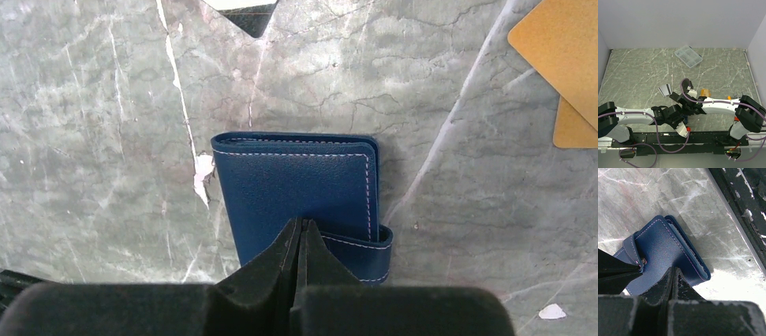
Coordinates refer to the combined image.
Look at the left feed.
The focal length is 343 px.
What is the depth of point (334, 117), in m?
0.142
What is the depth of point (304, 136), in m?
0.141
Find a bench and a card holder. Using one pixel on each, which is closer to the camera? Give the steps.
Bench: at (78, 114), depth ≈ 19.3 cm
Card holder: at (293, 192), depth ≈ 14.1 cm
Depths: 14.1 < 19.3
Closer to the camera: card holder
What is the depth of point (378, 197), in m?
0.143
